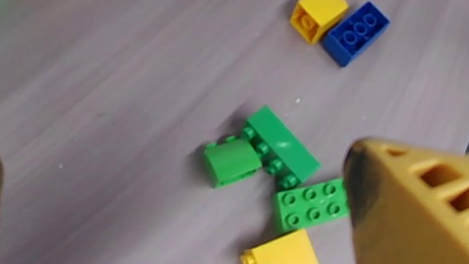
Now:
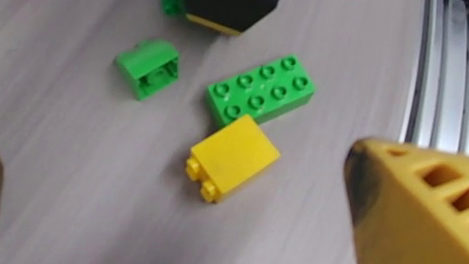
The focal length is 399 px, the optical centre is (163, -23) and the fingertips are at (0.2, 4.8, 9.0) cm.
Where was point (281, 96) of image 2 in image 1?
[334, 213]
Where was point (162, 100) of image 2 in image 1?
[234, 192]
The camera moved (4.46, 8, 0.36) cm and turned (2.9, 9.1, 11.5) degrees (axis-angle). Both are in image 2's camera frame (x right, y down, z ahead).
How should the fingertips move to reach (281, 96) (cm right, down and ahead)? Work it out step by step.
In image 1: (334, 213)
Lens distortion: too large to triangulate
Depth by eye ≈ 22.4 cm
Right of the camera ≈ 7.1 cm
Down from the camera ≈ 7.2 cm
Offset = (right, down, depth) - fingertips = (7.1, 7.2, 22.4) - (0.2, 4.8, 9.0) = (6.9, 2.4, 13.4) cm
Between the fingers? no
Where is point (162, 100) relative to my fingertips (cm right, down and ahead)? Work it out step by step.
In image 1: (234, 192)
Lens distortion: too large to triangulate
Depth by eye ≈ 25.1 cm
Right of the camera ≈ -0.1 cm
Down from the camera ≈ 8.1 cm
Offset = (right, down, depth) - fingertips = (-0.1, 8.1, 25.1) - (0.2, 4.8, 9.0) = (-0.3, 3.3, 16.1) cm
Between the fingers? no
